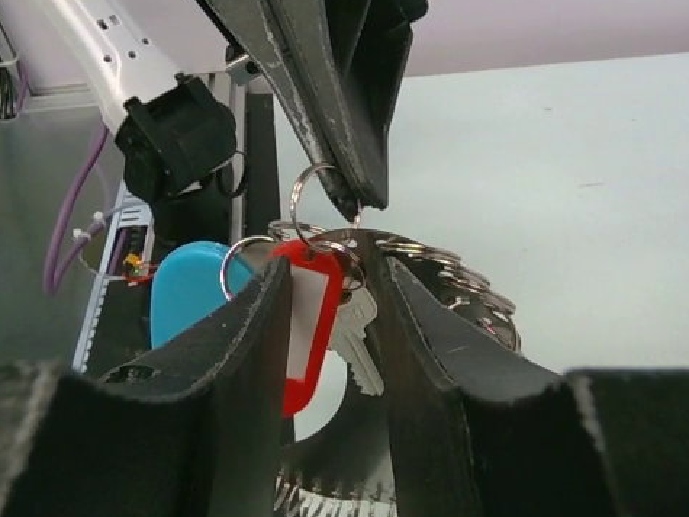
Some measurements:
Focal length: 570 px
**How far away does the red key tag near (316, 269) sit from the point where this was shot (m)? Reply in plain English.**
The distance between the lens and the red key tag near (316, 269) is 0.144 m.

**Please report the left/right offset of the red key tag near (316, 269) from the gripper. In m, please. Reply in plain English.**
Measured sideways from the fingers, the position of the red key tag near (316, 269) is 0.004 m to the left.

